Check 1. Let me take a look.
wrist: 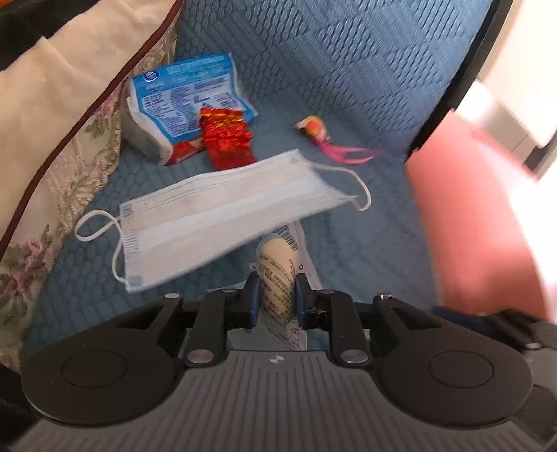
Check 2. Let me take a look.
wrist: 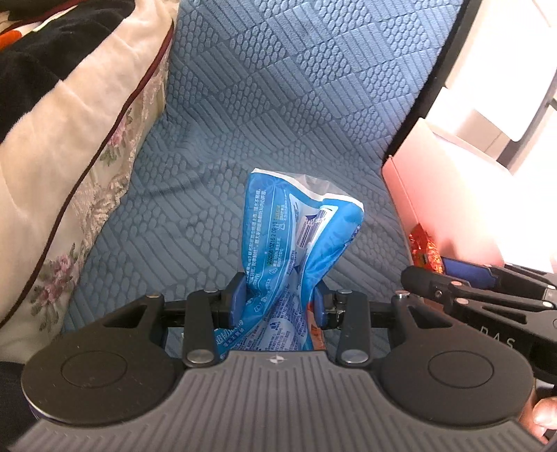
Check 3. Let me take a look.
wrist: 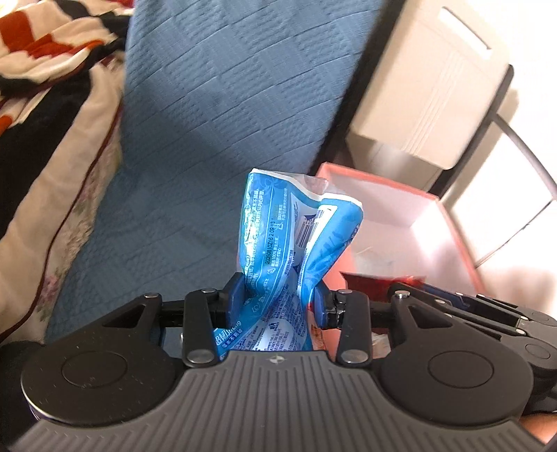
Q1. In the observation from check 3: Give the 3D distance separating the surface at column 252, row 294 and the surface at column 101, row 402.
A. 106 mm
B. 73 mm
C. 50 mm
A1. A

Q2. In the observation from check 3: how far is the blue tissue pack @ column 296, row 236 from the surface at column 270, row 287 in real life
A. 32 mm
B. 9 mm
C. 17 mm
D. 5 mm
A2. A

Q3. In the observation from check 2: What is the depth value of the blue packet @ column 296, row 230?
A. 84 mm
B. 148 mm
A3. B

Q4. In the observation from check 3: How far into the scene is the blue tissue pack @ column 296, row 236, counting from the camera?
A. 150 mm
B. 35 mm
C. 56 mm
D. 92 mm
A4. A

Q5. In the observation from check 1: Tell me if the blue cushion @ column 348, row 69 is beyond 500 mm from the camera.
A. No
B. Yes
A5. A

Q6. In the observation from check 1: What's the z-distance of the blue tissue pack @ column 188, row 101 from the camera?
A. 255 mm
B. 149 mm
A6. A

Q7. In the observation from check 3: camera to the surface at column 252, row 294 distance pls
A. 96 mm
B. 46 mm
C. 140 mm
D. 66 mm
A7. C

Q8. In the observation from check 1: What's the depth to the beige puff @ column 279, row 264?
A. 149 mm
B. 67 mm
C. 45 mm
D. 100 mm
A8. A

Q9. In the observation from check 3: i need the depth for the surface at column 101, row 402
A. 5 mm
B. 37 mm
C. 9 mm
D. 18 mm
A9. B

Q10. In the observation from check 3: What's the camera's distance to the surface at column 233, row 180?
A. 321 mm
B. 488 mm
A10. B

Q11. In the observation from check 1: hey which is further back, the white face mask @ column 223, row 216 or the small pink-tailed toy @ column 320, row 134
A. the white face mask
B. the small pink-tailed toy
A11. B

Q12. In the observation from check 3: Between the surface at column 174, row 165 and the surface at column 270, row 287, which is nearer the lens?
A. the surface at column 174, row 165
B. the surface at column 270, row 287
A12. B

